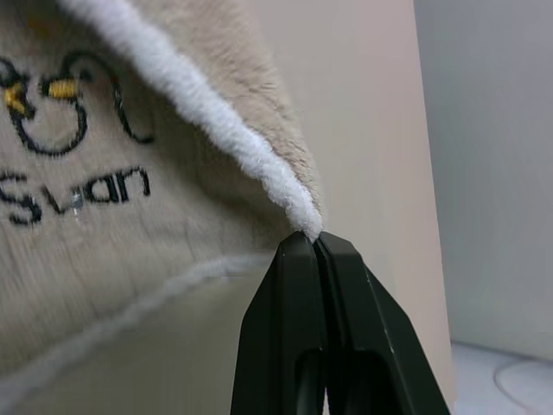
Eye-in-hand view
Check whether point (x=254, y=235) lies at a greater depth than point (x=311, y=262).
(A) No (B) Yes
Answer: (B) Yes
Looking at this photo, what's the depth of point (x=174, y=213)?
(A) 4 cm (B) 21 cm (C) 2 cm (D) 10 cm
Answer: (D) 10 cm
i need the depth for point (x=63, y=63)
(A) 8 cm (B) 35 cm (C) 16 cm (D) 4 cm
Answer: (A) 8 cm
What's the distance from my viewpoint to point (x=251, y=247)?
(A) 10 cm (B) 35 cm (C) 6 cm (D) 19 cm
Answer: (A) 10 cm
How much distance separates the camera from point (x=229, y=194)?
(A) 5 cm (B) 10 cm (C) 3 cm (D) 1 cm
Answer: (B) 10 cm
